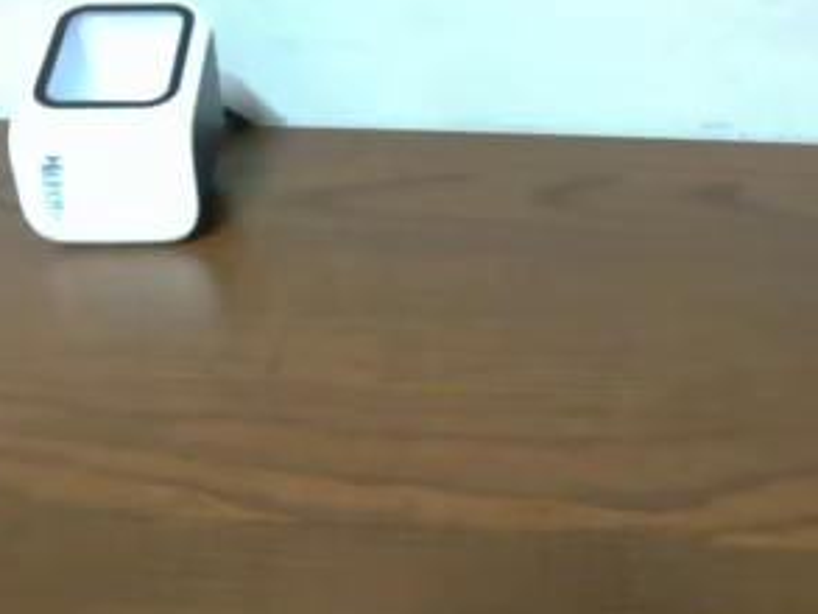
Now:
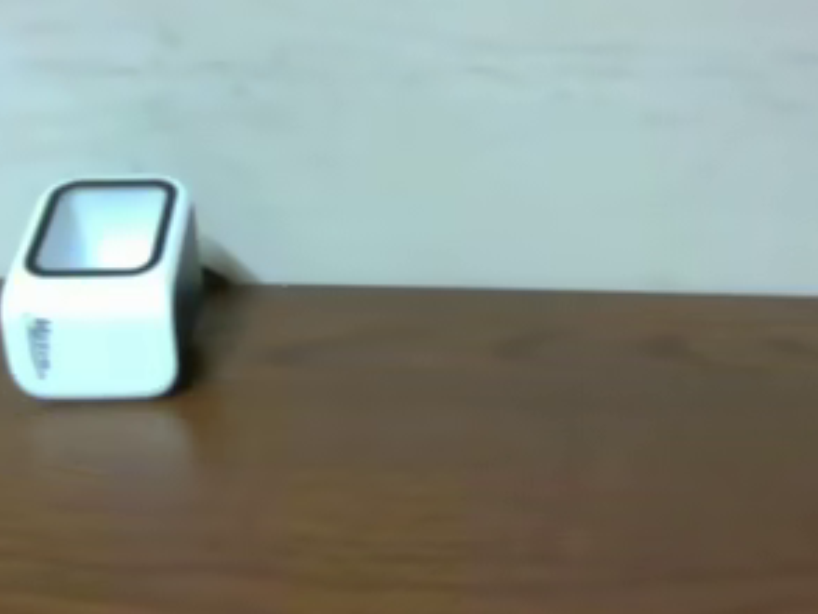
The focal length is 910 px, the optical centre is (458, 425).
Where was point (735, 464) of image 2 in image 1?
[794, 320]
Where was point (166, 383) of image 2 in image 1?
[188, 227]
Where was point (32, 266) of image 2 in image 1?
[41, 97]
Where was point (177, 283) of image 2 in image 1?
[196, 117]
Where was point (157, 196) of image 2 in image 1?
[174, 22]
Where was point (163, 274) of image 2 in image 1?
[181, 107]
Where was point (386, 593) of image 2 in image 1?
[419, 443]
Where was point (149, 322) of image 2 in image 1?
[168, 158]
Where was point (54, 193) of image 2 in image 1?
[63, 18]
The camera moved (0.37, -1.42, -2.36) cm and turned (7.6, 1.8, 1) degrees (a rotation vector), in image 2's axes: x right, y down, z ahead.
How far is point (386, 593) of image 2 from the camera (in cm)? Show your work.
In image 1: (419, 443)
Lens distortion: small
Corrected for the turn = (419, 443) rotated by (-7.6, -1.8, -1) degrees = (391, 566)
Shift in y = 566 - 593 = -27 px
Pixels from centre = 566 - 425 = 141 px
Depth = (focal length * move down - pixels from centre * move ahead) / shift = (910 * (-1.42) - 141 * (-2.36)) / (-27) = (-1292.2 - (-332.76)) / (-27) = -959.44 / (-27) = 35.5 cm
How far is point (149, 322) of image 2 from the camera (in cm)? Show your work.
In image 1: (168, 158)
Lens distortion: small
Corrected for the turn = (168, 158) rotated by (-7.6, -1.8, -1) degrees = (142, 288)
Shift in y = 288 - 322 = -34 px
Pixels from centre = 288 - 425 = -137 px
Depth = (focal length * move down - pixels from centre * move ahead) / shift = (910 * (-1.42) - (-137) * (-2.36)) / (-34) = (-1292.2 - 323.32) / (-34) = -1615.52 / (-34) = 47.5 cm
